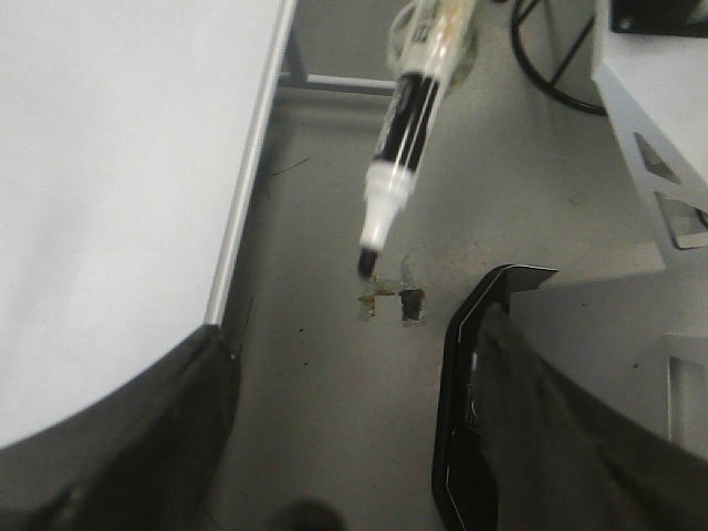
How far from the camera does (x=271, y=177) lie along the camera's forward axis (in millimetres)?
1241

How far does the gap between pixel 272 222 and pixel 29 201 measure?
2.866 ft

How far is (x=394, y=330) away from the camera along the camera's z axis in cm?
113.2

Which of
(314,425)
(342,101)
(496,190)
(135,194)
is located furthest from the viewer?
(342,101)

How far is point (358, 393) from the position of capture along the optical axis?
1.10 meters

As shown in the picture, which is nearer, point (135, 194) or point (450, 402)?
point (135, 194)

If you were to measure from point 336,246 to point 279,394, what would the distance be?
0.33m

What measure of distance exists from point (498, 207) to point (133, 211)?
3.042ft

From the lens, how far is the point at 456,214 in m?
1.20

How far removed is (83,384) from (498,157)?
41.16 inches

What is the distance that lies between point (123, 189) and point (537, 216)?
96.3 cm

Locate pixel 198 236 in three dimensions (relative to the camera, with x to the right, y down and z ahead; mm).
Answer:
(-128, -4, 446)

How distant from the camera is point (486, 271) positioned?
3.767 ft

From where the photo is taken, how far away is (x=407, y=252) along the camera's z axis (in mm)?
1180

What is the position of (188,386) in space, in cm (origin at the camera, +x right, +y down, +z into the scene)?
(-2.9, 2.5, 9.5)

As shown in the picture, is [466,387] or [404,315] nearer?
[466,387]

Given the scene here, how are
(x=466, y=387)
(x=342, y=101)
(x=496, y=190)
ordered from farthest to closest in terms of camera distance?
(x=342, y=101), (x=496, y=190), (x=466, y=387)

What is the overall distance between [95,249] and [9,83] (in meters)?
0.11

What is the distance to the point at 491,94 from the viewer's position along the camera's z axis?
1.29 meters

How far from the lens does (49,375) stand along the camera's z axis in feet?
1.12

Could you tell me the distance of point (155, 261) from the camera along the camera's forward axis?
0.41 metres

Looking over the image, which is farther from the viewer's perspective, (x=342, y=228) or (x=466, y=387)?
(x=342, y=228)

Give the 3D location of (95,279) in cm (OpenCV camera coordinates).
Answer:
(-17.6, 2.6, 37.1)
